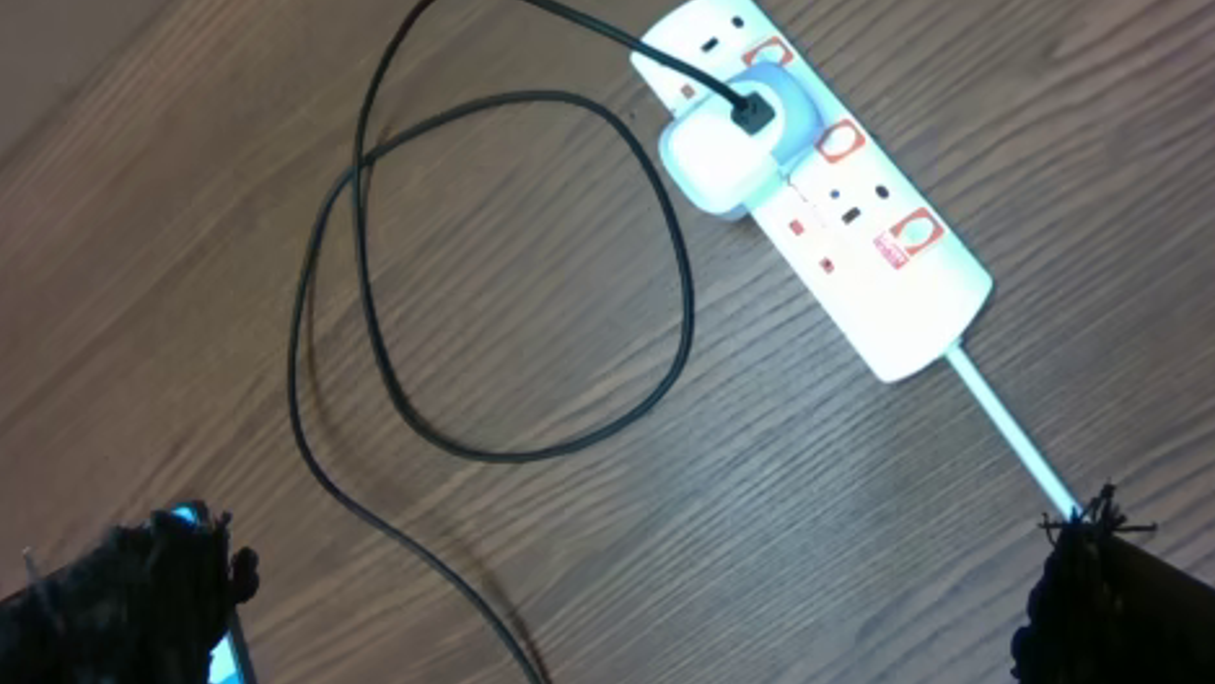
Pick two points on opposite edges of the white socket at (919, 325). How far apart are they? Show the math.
Physical size ≈ 28.9 cm
Edges: (656, 26), (1073, 501)
Size in pixels = √((1073 - 656)² + (501 - 26)²) = 632 px
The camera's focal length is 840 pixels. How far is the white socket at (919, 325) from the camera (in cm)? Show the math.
Distance = focal length · physical size / size in pixels = 840 · 28.9 / 632 = 38.4 cm
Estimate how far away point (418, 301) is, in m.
0.473
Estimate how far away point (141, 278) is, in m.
0.538
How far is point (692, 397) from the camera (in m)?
0.418
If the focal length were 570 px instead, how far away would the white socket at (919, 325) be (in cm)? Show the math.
Distance = focal length · physical size / size in pixels = 570 · 28.9 / 632 = 26.1 cm
